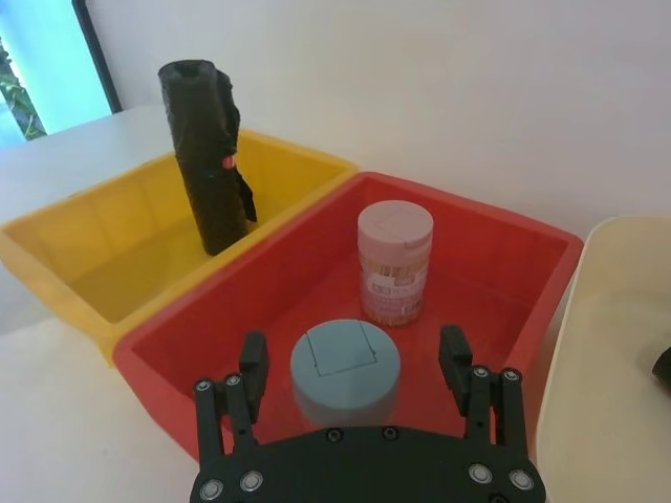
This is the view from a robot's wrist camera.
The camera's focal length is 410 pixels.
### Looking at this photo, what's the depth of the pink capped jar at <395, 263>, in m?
I'd say 0.262 m.

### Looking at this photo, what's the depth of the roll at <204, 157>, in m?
I'd say 0.313 m.

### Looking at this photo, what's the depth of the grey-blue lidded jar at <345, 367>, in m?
I'd say 0.181 m.

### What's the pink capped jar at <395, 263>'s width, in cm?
Maybe 4.6 cm.

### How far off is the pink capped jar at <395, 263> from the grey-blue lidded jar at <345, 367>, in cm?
Looks like 9.8 cm.

